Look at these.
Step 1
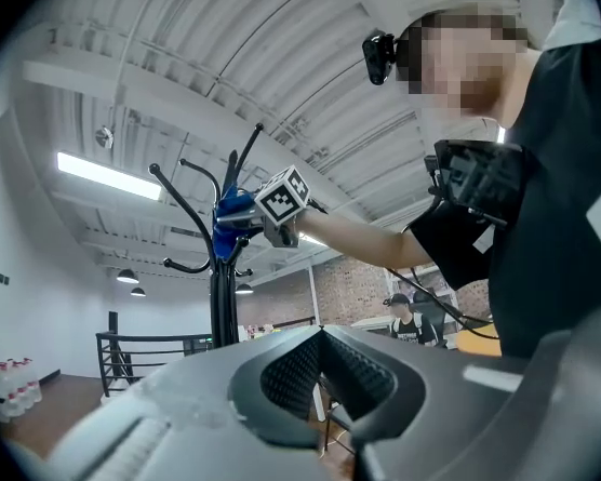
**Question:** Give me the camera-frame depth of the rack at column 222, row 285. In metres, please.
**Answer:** Roughly 0.32 m

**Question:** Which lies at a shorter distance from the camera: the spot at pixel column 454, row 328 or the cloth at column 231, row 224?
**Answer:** The cloth at column 231, row 224

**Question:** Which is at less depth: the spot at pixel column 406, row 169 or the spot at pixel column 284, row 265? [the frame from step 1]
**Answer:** The spot at pixel column 406, row 169

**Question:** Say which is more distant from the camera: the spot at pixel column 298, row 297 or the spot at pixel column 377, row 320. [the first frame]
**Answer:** The spot at pixel column 298, row 297

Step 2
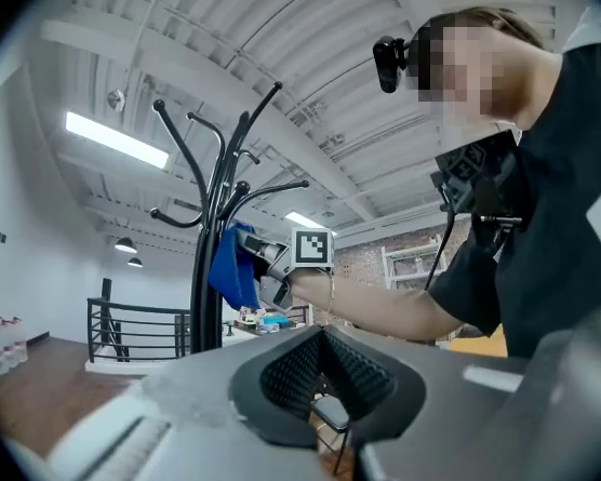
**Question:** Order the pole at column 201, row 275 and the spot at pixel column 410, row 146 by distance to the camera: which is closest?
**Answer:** The pole at column 201, row 275

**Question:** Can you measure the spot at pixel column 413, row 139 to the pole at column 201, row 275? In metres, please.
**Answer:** Roughly 2.48 m

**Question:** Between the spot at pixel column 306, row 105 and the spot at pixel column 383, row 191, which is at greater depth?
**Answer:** The spot at pixel column 383, row 191

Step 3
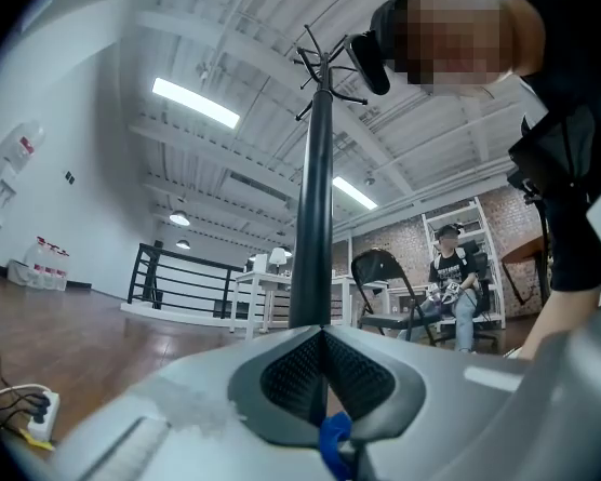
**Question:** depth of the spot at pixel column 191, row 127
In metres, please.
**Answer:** Roughly 2.28 m

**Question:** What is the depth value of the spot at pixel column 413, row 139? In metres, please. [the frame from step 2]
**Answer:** Roughly 1.60 m

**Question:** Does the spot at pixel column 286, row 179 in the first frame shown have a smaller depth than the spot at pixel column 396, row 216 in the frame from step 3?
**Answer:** Yes

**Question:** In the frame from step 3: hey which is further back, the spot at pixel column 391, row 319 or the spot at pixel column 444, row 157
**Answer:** The spot at pixel column 444, row 157

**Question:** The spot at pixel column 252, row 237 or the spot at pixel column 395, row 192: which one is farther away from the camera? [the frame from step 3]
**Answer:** The spot at pixel column 252, row 237

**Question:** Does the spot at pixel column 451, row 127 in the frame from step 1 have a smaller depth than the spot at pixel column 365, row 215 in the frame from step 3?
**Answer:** Yes

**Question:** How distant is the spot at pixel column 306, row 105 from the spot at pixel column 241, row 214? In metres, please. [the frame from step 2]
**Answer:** Roughly 2.28 m

